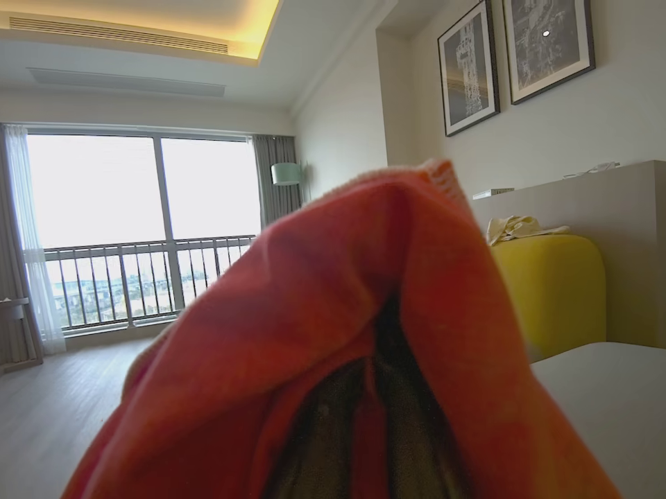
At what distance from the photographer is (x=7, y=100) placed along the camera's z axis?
3011mm

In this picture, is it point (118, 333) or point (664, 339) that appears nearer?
point (664, 339)

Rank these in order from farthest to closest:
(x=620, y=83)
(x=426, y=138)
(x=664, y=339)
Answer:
(x=426, y=138)
(x=620, y=83)
(x=664, y=339)

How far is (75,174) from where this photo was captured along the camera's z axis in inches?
132.34

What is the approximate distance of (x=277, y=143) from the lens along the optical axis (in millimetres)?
3905

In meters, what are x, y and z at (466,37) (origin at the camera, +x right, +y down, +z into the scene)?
(0.765, -1.223, 1.895)

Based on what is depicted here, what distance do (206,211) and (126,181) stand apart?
757 mm

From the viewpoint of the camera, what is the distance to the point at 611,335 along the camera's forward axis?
1006mm

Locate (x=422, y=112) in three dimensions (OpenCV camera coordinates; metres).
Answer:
(0.618, -0.947, 2.336)

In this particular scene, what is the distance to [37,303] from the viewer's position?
3.124m

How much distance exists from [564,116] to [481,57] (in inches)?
25.08

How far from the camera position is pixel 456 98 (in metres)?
2.009

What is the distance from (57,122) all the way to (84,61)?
0.689 m

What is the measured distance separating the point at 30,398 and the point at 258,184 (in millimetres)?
2516

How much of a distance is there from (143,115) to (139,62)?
0.620 meters

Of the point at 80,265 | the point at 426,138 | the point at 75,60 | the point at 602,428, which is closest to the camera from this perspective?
the point at 602,428

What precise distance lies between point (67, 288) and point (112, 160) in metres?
1.261

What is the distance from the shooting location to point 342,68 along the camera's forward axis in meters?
2.783

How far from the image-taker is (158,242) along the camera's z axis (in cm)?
362.6

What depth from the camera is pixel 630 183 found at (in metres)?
0.938

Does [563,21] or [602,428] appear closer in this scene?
[602,428]

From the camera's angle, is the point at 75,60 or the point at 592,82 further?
the point at 75,60

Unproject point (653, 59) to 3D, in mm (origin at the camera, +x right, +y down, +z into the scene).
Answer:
(1156, -690, 1095)
